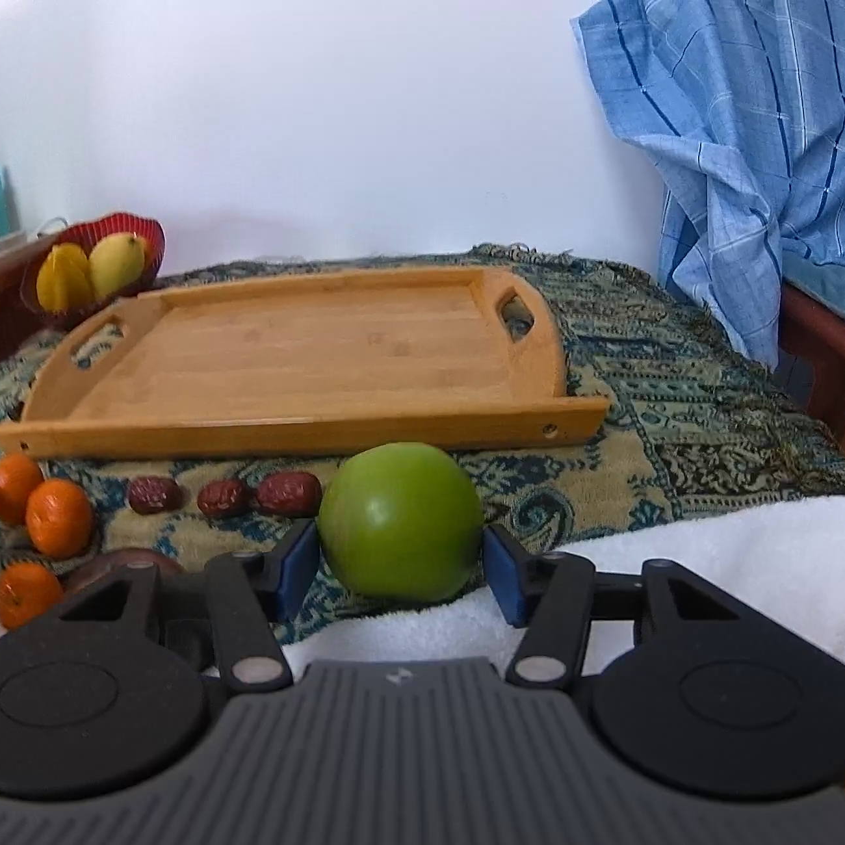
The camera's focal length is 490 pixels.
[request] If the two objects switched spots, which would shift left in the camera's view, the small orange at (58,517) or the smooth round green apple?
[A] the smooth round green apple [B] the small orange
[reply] [A]
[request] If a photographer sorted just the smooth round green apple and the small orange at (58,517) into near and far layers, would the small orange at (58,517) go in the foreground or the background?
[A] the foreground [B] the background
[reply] [B]
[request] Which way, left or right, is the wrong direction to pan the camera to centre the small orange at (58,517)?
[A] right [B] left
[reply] [A]
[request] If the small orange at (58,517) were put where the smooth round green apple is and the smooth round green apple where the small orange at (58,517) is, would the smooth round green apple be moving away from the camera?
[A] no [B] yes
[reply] [B]
